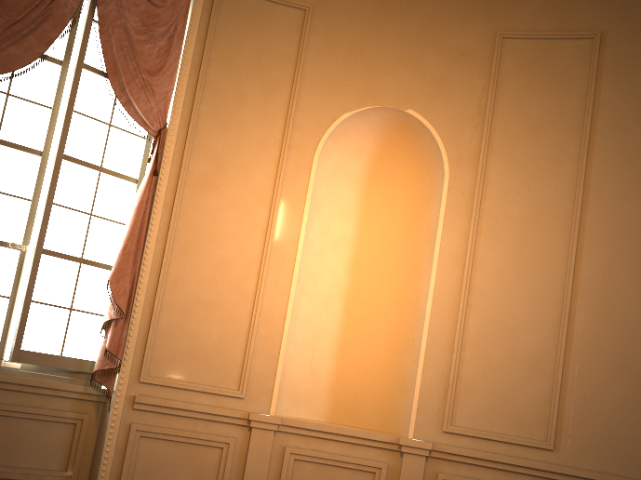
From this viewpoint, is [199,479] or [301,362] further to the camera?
[301,362]

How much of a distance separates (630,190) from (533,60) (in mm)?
1158

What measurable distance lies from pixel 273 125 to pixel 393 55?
3.32 ft

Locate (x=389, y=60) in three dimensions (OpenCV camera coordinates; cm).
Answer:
(49, -129, 594)

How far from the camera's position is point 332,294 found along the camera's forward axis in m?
6.05

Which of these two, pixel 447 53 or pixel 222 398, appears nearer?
pixel 222 398

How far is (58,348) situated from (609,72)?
4.06 m

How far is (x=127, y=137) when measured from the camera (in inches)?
222

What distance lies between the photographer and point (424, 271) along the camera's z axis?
229 inches

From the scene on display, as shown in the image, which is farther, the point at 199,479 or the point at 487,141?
the point at 487,141

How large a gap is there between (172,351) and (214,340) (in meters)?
0.28

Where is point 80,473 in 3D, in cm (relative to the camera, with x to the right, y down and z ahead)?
(-156, 152, 534)

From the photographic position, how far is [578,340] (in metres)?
5.23

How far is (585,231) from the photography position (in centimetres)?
537

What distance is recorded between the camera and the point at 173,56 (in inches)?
221

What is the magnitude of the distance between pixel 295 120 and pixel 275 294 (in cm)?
123

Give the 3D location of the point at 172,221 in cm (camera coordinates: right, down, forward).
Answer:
(-98, -12, 547)

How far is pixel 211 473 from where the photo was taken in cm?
536

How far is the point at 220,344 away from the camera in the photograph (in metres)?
5.49

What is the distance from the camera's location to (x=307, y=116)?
583cm

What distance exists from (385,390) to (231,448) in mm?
1195
